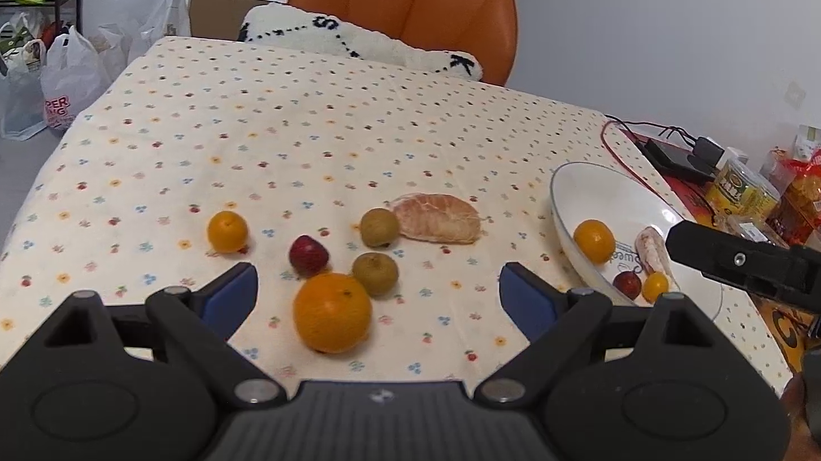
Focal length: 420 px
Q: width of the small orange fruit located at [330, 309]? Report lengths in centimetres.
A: approximately 4.0 cm
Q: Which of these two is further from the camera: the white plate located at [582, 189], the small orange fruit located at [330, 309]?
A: the white plate
